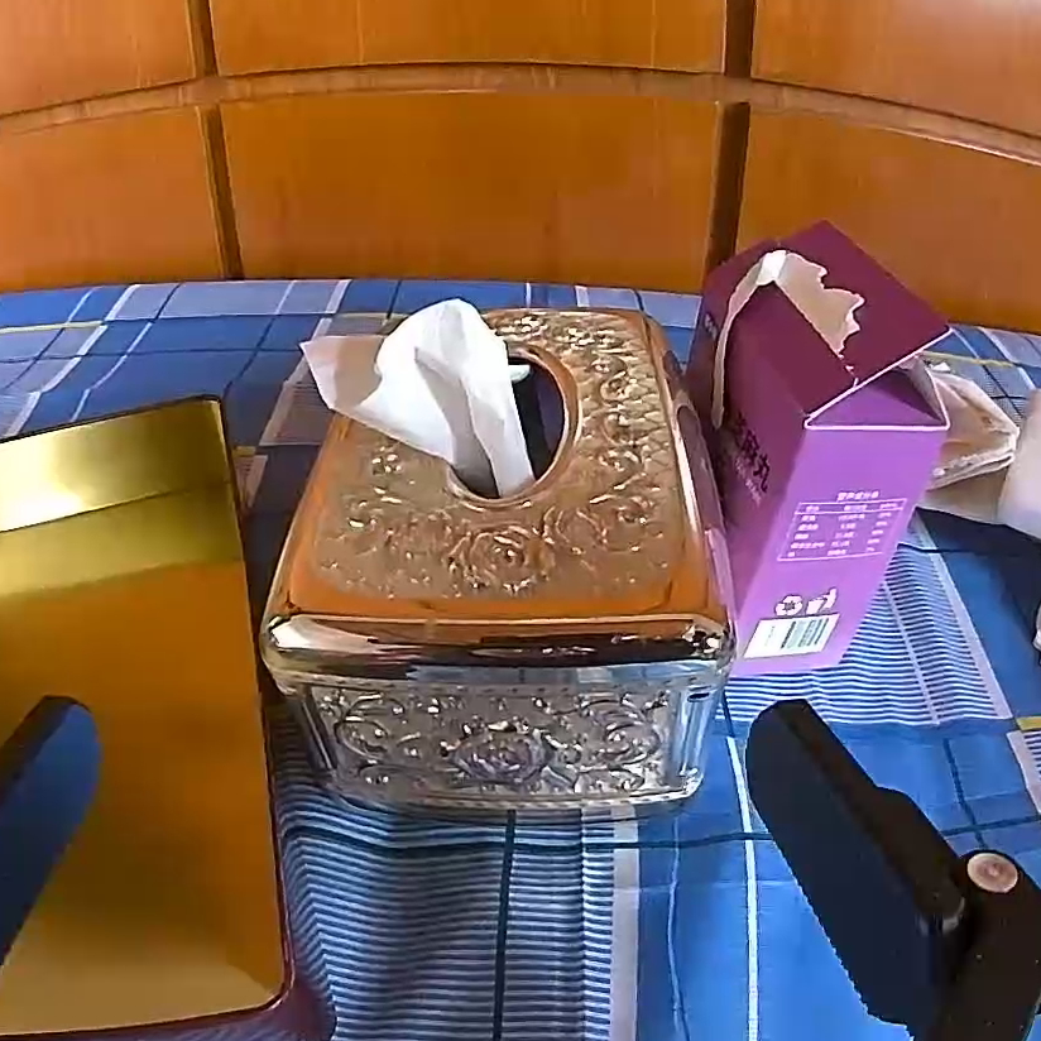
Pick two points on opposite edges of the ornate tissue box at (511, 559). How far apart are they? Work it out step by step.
Real size ≈ 11.0 cm
Endpoints: (282, 559), (718, 559)
Size in pixels = 718 - 282 = 436 px
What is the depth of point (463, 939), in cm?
19.6
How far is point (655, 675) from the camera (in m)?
0.171
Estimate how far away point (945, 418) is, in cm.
20.2
